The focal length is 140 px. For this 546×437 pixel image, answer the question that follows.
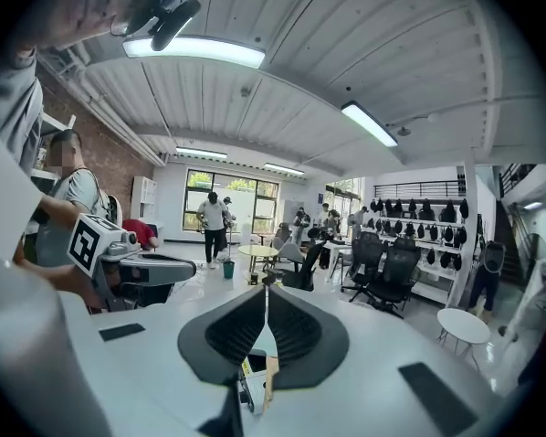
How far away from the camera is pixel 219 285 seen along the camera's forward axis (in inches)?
83.04

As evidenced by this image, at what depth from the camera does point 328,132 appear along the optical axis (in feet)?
7.391

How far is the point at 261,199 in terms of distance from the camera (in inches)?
203.99

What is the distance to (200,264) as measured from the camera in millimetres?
2779

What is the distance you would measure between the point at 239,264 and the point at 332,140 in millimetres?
3432

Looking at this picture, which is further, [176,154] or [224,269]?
[176,154]

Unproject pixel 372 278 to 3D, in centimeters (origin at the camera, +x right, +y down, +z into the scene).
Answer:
(146.2, 86.7, 169.2)

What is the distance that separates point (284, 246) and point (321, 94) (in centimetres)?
232.8

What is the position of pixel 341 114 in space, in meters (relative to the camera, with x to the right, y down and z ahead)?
(0.938, -1.387, 1.503)

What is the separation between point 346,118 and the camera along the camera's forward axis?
5.270ft

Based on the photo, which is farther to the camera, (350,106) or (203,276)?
(203,276)

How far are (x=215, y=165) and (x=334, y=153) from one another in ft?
11.948

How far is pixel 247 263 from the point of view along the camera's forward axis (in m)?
3.311

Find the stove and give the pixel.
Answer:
(249, 389)

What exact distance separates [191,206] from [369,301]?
209.91 inches

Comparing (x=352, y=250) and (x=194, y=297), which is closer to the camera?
(x=194, y=297)

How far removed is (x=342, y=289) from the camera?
2.221 meters

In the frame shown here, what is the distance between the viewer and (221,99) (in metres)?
1.575
